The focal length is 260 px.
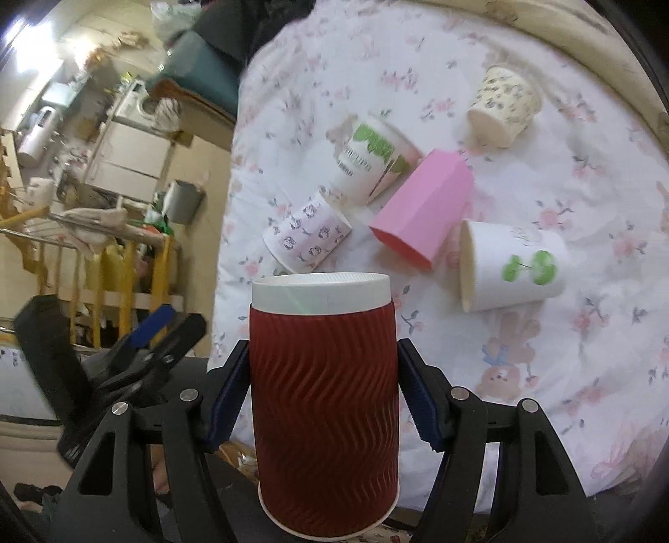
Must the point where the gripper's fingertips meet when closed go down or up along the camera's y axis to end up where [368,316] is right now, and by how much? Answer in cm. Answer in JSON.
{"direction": "up", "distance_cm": 2.3}

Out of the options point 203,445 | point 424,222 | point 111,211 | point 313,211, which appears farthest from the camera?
point 111,211

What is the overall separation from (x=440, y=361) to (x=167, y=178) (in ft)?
8.695

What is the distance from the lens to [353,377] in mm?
83

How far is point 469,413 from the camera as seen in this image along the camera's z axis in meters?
0.063

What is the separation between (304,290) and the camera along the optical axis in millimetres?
82

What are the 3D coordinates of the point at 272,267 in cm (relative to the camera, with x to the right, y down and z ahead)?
(-6.5, -1.3, 32.1)

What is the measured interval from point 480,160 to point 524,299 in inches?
5.77

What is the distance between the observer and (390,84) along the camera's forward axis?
10.52 inches

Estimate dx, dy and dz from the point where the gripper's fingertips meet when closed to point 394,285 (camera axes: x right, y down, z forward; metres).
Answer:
(0.066, -0.030, 0.113)

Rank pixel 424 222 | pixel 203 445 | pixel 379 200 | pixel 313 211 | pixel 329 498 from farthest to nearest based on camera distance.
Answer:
pixel 379 200, pixel 313 211, pixel 424 222, pixel 329 498, pixel 203 445

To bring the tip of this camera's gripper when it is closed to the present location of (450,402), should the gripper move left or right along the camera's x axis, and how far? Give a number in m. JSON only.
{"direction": "right", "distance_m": 0.041}

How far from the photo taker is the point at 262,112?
38.4cm

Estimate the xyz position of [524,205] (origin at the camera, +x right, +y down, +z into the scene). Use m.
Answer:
(0.184, -0.066, 0.177)

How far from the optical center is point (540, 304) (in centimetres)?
15.8

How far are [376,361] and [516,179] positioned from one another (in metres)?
0.227

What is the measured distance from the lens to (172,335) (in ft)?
0.465

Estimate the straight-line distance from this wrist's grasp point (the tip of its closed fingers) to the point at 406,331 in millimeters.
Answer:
125

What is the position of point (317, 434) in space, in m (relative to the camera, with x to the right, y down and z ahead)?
(-0.002, 0.057, 0.082)

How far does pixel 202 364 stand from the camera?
1.301ft

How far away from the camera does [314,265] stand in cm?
26.3

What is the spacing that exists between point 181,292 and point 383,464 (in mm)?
1630

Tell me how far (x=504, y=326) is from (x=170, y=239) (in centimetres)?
160.9

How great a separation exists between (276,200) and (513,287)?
0.304 metres

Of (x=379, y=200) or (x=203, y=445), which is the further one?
(x=379, y=200)

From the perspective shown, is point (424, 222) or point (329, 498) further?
point (424, 222)

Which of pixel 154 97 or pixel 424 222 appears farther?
pixel 154 97
